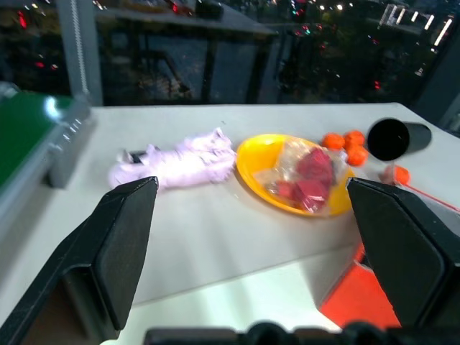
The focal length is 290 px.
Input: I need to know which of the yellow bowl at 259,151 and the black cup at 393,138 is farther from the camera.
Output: The black cup.
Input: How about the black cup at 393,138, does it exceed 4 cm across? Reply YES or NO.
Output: YES.
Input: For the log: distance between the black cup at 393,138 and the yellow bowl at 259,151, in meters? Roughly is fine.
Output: 0.29 m.
